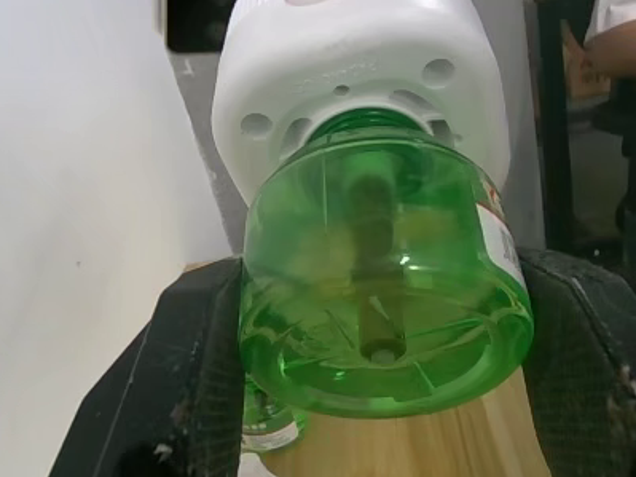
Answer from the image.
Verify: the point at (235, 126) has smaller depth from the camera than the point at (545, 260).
no
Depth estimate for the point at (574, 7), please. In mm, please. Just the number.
886
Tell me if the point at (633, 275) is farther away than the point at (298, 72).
yes
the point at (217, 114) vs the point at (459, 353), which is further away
point at (217, 114)
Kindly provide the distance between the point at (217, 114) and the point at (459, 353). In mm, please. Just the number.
62
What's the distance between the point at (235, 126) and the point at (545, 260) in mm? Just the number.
59
